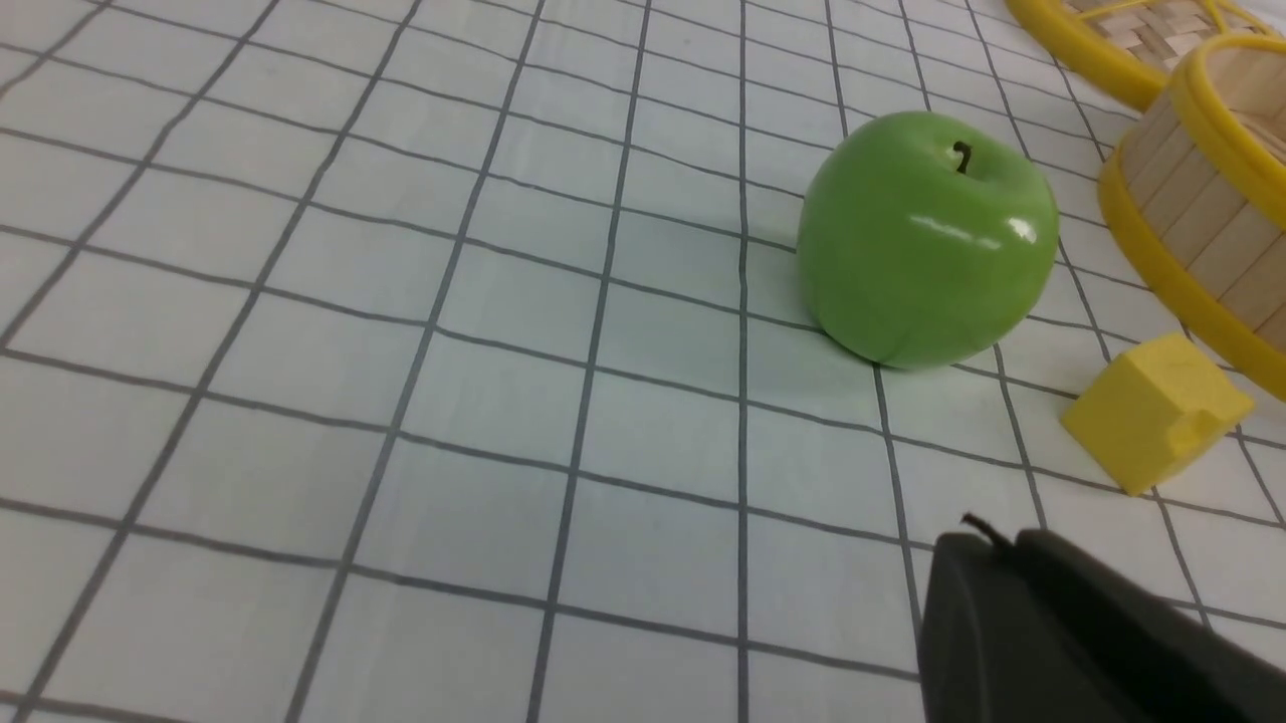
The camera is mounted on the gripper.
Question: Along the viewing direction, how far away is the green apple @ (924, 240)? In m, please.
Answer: 0.263 m

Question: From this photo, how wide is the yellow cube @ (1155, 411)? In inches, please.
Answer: 1.9 in

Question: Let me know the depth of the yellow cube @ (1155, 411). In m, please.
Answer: 0.286 m

